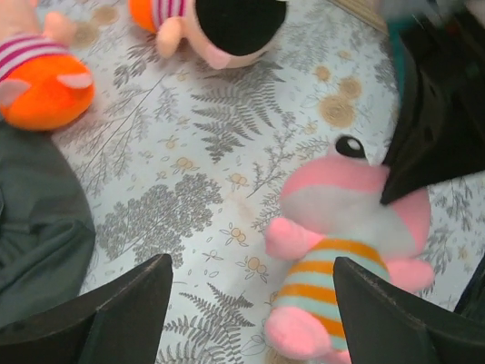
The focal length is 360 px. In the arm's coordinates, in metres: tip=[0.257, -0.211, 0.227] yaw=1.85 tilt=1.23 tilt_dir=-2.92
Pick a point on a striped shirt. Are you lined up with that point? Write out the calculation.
Striped shirt: pixel (308, 290)
Spot straight below the gripper: (222, 312)
Offset right in the image ≈ 0.050 m
Offset up in the image ≈ 0.004 m
Image right, in the arm's axes = (cos(yaw), sin(yaw)) = (cos(1.85), sin(1.85)) = (-0.276, 0.961)
Image up, in the arm's axes = (-sin(yaw), cos(yaw)) = (-0.961, -0.276)
Move = offset right × image right + offset up × image up = 0.050 × (-0.276, 0.961) + 0.004 × (-0.961, -0.276) = (-0.018, 0.047) m
New position = tip + move = (0.257, -0.211) + (-0.018, 0.047) = (0.239, -0.164) m
Length of the move = √((-0.018)² + 0.047²) = 0.050 m
Lined up (within 0.02 m)? 0.050 ≥ 0.02, so no
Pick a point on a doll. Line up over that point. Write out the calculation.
Doll: pixel (41, 88)
Spot straight below the gripper: (222, 312)
Offset right in the image ≈ -0.170 m
Offset up in the image ≈ 0.182 m
Image right, in the arm's axes = (cos(yaw), sin(yaw)) = (cos(1.85), sin(1.85)) = (-0.276, 0.961)
Image up, in the arm's axes = (-sin(yaw), cos(yaw)) = (-0.961, -0.276)
Move = offset right × image right + offset up × image up = -0.170 × (-0.276, 0.961) + 0.182 × (-0.961, -0.276) = (-0.128, -0.214) m
New position = tip + move = (0.257, -0.211) + (-0.128, -0.214) = (0.129, -0.425) m
Length of the move = √((-0.128)² + (-0.214)²) = 0.249 m
Lined up before moving (within 0.02 m)? 0.249 ≥ 0.02, so no
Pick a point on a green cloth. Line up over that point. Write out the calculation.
Green cloth: pixel (33, 231)
Spot straight below the gripper: (222, 312)
Offset right in the image ≈ -0.177 m
Offset up in the image ≈ 0.068 m
Image right, in the arm's axes = (cos(yaw), sin(yaw)) = (cos(1.85), sin(1.85)) = (-0.276, 0.961)
Image up, in the arm's axes = (-sin(yaw), cos(yaw)) = (-0.961, -0.276)
Move = offset right × image right + offset up × image up = -0.177 × (-0.276, 0.961) + 0.068 × (-0.961, -0.276) = (-0.016, -0.189) m
New position = tip + move = (0.257, -0.211) + (-0.016, -0.189) = (0.241, -0.400) m
Length of the move = √((-0.016)² + (-0.189)²) = 0.190 m
Lined up before moving (within 0.02 m)? 0.190 ≥ 0.02, so no
